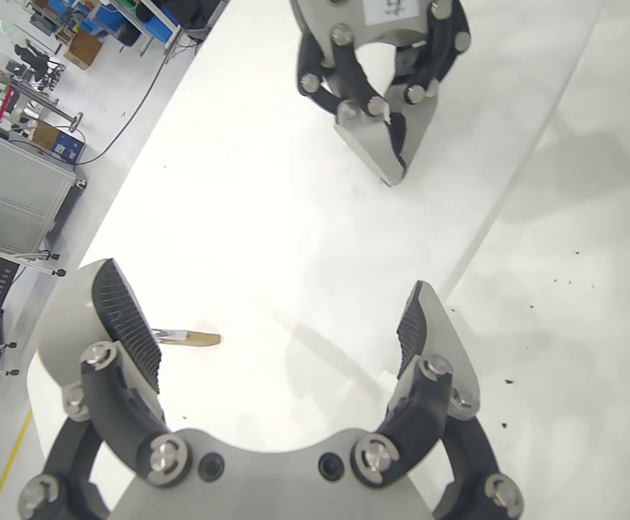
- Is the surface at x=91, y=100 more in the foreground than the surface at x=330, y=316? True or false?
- False
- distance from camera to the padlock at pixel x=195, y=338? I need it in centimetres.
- 21.8 centimetres
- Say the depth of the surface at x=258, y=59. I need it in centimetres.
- 33.9 centimetres
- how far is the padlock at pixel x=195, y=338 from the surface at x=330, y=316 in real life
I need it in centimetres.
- 11.0 centimetres
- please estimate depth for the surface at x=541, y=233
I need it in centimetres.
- 16.9 centimetres
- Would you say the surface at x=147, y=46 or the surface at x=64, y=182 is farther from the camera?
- The surface at x=147, y=46
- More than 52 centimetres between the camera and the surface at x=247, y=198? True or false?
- False
